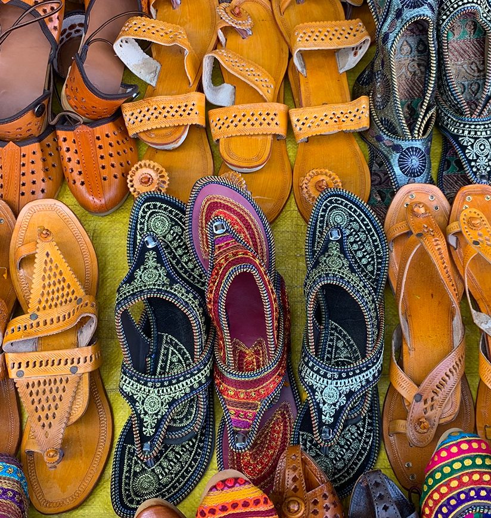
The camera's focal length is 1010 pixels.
The true width of the decorative rosette at pixel [147, 178] is 4.6 centimeters.
The decorative rosette at pixel [147, 178] sits 114.1 centimeters from the camera.
The perforated leather strap at pixel [426, 395] sits 104.9 centimeters from the camera.
